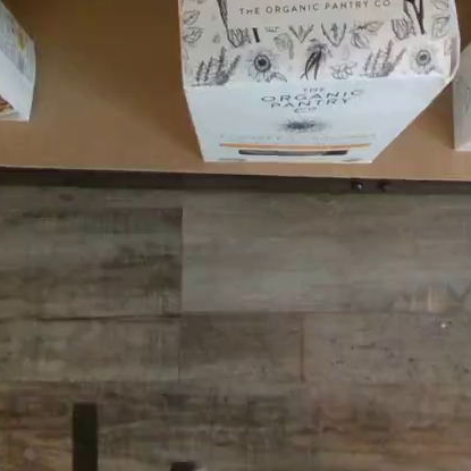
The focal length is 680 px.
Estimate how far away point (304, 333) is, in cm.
53.6
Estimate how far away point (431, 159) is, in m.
0.48
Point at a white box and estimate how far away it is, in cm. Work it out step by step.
Position in the image: (316, 51)
Opposite edges: (182, 55), (457, 55)
Span in the image = 457 - 182 = 275 px
Real span ≈ 12.2 cm
Distance from the camera = focal length × real span / span in the image = 680 × 12.2 / 275 = 30.2 cm
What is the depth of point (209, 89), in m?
0.30
